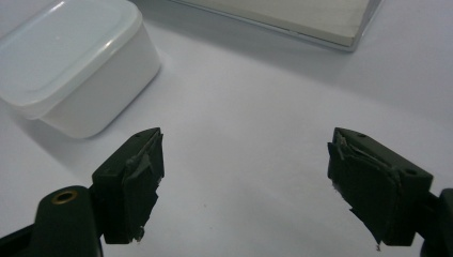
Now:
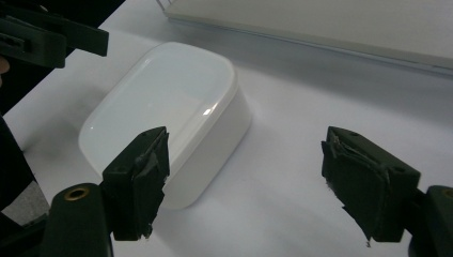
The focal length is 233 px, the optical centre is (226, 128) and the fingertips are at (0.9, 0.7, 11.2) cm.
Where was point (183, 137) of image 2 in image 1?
[75, 68]
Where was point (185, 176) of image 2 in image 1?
[77, 104]
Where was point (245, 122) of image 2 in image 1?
[151, 68]
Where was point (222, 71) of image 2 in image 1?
[125, 9]
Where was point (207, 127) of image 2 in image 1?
[100, 62]
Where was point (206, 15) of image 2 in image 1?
out of view
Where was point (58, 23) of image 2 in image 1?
out of view
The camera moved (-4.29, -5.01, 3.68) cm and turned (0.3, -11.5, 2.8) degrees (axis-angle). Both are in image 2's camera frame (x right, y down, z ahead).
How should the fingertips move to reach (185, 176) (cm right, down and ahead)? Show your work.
Same point in image 1: (77, 104)
Lens distortion: small
Corrected for the turn = (77, 104) rotated by (-0.3, 11.5, -2.8) degrees = (135, 113)
Disparity in y = 113 - 176 = -63 px
Pixels from centre = 113 - 128 = -15 px
Depth = (focal length * move down - pixels from centre * move ahead) / disparity = (233 * (-5.01) - (-15) * 3.68) / (-63) = (-1167.33 - (-55.2)) / (-63) = -1112.13 / (-63) = 17.7 cm
Right of the camera = (x - centre x) * depth / focal length = (185 - 226) * 17.7 / 233 = -3.1 cm
Down from the camera = (y - centre y) * depth / focal length = (176 - 128) * 17.7 / 233 = 3.6 cm
From the fingertips = (right, down, depth) - fingertips = (-3.1, 3.6, 17.7) - (0.9, 0.7, 11.2) = (-4.0, 2.9, 6.5) cm
Between the fingers? no
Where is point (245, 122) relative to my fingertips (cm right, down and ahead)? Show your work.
Same point in image 1: (151, 68)
Lens distortion: small
Corrected for the turn = (151, 68) rotated by (-0.3, 11.5, -2.8) degrees = (198, 74)
Disparity in y = 74 - 122 = -48 px
Pixels from centre = 74 - 128 = -54 px
Depth = (focal length * move down - pixels from centre * move ahead) / disparity = (233 * (-5.01) - (-54) * 3.68) / (-48) = (-1167.33 - (-198.72)) / (-48) = -968.61 / (-48) = 20.2 cm
Right of the camera = (x - centre x) * depth / focal length = (245 - 226) * 20.2 / 233 = 1.6 cm
Down from the camera = (y - centre y) * depth / focal length = (122 - 128) * 20.2 / 233 = -0.5 cm
From the fingertips = (right, down, depth) - fingertips = (1.6, -0.5, 20.2) - (0.9, 0.7, 11.2) = (0.7, -1.2, 9.0) cm
Between the fingers? no
